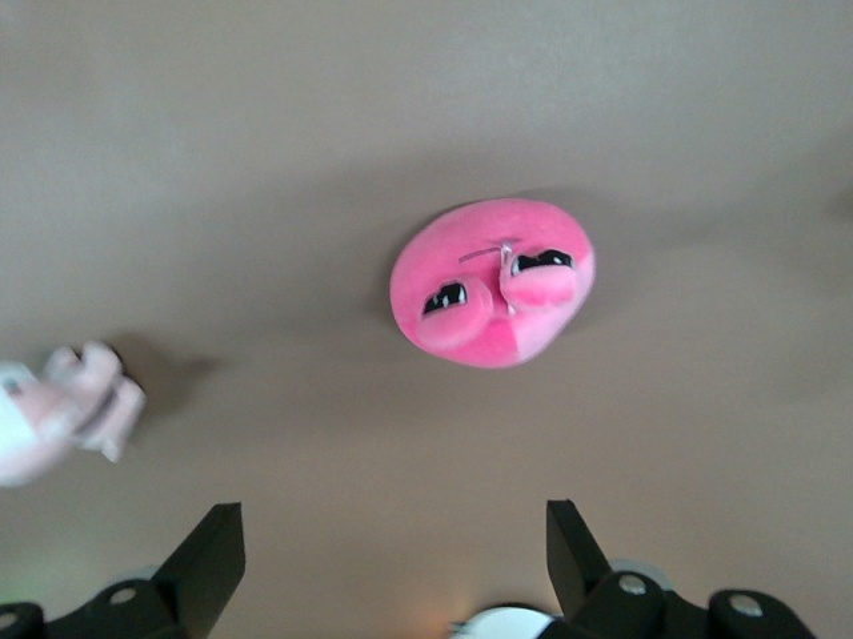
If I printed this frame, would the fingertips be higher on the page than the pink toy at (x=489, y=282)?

No

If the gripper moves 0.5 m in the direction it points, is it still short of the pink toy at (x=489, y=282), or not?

No

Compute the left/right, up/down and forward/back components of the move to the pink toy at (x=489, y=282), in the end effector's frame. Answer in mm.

right 58, up 62, forward 237

